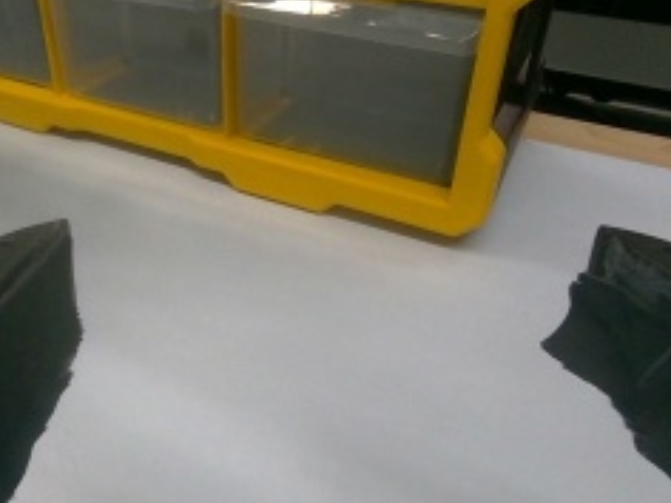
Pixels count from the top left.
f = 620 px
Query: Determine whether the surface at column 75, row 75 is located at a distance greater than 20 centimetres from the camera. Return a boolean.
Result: true
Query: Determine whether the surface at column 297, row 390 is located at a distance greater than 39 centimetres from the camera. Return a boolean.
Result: false
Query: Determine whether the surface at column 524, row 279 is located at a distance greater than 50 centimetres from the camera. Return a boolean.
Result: false
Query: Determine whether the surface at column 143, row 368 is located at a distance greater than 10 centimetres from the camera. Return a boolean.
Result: true
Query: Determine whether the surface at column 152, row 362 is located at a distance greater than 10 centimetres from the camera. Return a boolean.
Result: true
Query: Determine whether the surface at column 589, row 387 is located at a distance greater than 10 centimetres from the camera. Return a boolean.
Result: true
